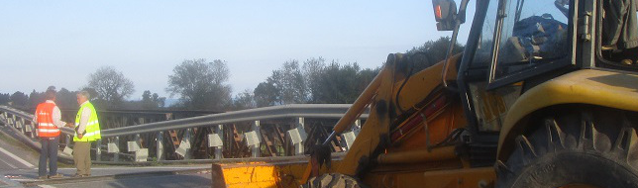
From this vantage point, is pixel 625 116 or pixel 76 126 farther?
pixel 76 126

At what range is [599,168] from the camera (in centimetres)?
290

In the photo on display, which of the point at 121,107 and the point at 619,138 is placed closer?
the point at 619,138

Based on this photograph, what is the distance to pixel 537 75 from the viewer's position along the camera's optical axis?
384 cm

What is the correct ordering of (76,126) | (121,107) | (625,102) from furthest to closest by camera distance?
(121,107)
(76,126)
(625,102)

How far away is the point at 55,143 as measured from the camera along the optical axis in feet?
39.9

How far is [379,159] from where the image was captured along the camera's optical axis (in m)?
5.15

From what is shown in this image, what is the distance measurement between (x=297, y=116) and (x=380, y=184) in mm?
6634

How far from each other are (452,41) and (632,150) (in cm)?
189

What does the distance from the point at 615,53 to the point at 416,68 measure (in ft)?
5.88

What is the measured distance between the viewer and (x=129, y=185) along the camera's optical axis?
10.4 metres

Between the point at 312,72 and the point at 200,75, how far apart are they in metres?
19.8

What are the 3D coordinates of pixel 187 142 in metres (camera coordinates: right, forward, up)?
(-2.89, 16.03, -1.08)

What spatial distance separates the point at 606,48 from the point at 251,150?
34.1 feet

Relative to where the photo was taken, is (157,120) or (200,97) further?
(200,97)

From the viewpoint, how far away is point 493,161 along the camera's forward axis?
13.5 feet

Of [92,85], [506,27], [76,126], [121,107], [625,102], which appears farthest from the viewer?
[92,85]

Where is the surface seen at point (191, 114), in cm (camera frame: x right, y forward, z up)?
(-374, 2137, -60)

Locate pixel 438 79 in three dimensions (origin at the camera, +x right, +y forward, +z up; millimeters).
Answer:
(785, 4796, 94)

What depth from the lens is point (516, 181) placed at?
3.29 meters

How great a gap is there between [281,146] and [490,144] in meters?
9.23

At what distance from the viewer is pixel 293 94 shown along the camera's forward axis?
25.5m

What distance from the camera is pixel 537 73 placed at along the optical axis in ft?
12.6
